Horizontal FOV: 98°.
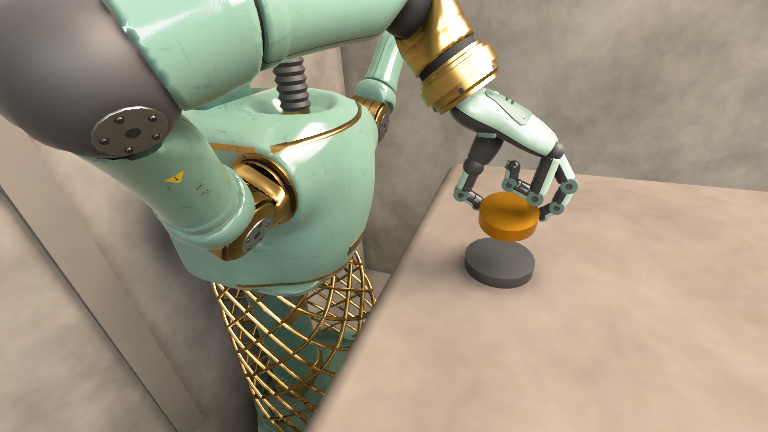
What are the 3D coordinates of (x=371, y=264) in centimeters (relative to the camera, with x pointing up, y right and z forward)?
(-21.9, -5.6, 153.0)

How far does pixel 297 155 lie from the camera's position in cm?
40.7

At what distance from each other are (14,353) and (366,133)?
55.9cm

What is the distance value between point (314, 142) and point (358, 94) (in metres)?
0.273

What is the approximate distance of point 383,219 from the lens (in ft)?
4.503

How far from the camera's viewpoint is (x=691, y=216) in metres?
0.406

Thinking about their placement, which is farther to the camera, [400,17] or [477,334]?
[477,334]

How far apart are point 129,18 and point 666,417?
36.1 centimetres

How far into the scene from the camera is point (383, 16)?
0.221 metres

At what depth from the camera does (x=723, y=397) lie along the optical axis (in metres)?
0.225

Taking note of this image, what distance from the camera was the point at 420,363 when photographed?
0.853 feet

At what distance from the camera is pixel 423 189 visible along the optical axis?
1.232 meters

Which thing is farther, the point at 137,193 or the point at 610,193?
the point at 610,193

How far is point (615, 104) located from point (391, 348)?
0.947 meters

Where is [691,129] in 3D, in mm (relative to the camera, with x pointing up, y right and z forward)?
(218, 776, 854)

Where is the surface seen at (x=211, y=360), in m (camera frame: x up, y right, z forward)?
(-0.329, -0.393, 0.772)

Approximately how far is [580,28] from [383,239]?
95.0 cm

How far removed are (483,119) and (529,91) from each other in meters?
0.810

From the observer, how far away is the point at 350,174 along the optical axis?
46.7 centimetres

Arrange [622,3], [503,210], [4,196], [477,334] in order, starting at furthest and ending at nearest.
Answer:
[622,3] > [4,196] > [503,210] > [477,334]

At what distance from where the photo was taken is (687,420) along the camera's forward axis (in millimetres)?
215

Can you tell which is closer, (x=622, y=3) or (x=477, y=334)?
(x=477, y=334)

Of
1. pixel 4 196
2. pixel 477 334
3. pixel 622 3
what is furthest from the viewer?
pixel 622 3
